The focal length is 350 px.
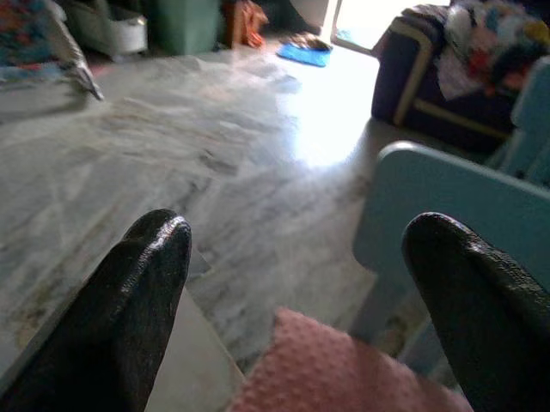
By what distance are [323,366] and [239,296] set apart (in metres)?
0.525

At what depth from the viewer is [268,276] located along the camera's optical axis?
1.060m

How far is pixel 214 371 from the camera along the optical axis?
0.842m

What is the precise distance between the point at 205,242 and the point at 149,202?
0.267m

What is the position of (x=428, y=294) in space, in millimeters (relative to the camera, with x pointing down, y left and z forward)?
(24, -40, 95)

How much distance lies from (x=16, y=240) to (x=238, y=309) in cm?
67.7

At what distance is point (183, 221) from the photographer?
0.318 ft

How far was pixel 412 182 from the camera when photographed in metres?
0.439

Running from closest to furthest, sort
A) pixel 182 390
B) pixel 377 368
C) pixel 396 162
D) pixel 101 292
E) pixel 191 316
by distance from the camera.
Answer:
pixel 101 292 → pixel 396 162 → pixel 377 368 → pixel 182 390 → pixel 191 316

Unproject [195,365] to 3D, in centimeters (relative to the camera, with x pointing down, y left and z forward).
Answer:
(38.3, 19.8, 84.5)

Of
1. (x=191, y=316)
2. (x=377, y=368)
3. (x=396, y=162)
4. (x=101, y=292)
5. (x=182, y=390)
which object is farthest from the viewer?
(x=191, y=316)

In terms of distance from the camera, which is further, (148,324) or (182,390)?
(182,390)

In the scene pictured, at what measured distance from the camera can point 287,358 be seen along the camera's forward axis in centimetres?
51.0

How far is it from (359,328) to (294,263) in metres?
0.554

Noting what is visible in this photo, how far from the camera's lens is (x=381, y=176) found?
0.453m

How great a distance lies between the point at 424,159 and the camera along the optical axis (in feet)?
1.394

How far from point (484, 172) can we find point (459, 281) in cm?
38.6

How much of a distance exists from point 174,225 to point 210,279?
968 mm

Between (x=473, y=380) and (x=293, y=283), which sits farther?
(x=293, y=283)

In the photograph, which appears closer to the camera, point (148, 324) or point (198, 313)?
point (148, 324)

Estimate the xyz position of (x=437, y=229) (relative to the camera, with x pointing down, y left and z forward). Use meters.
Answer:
(0.006, -0.041, 0.091)

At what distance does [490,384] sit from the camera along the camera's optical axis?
0.070m

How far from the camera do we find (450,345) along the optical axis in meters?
0.084
